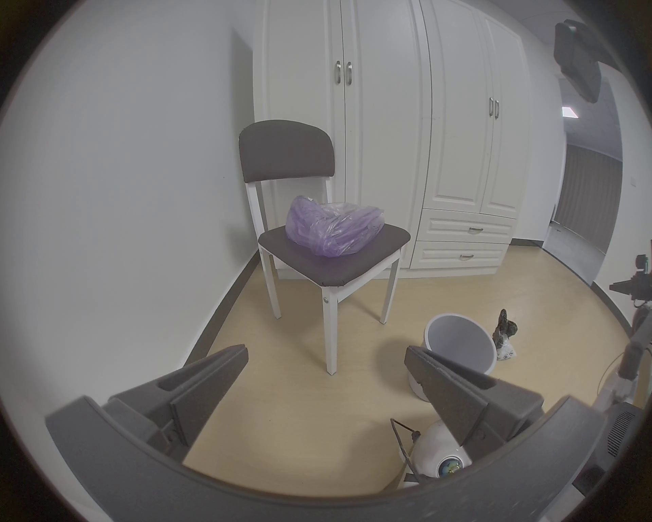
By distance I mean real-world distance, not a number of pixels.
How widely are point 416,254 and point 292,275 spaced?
2.415ft

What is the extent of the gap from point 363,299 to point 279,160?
2.425 feet

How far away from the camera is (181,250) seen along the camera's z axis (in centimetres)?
52.6

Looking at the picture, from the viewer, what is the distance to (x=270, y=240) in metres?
0.506

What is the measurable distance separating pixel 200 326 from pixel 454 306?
1.225 metres

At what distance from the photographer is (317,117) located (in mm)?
614

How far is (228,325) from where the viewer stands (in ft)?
2.449

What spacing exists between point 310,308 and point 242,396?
1.608ft

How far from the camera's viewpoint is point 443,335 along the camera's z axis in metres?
0.499

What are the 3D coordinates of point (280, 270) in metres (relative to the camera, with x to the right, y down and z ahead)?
(-0.269, 0.051, 1.028)

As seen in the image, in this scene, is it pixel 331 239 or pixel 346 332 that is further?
pixel 346 332

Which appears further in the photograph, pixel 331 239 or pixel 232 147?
pixel 232 147

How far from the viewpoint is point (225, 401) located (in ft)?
1.470

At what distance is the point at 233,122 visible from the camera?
2.531 ft

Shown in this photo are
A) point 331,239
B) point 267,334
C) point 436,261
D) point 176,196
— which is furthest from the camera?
point 436,261

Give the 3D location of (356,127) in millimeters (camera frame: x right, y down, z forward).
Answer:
(129, -572, 632)

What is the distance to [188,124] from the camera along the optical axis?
46.4 centimetres

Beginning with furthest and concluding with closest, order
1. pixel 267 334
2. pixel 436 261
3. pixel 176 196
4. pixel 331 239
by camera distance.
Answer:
pixel 436 261
pixel 267 334
pixel 176 196
pixel 331 239

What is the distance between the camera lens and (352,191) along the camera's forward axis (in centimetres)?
78.1

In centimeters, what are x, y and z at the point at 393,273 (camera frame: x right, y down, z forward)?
(24.8, 4.3, 62.0)

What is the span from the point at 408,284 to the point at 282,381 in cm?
84.0

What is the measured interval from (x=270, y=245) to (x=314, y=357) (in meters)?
0.448
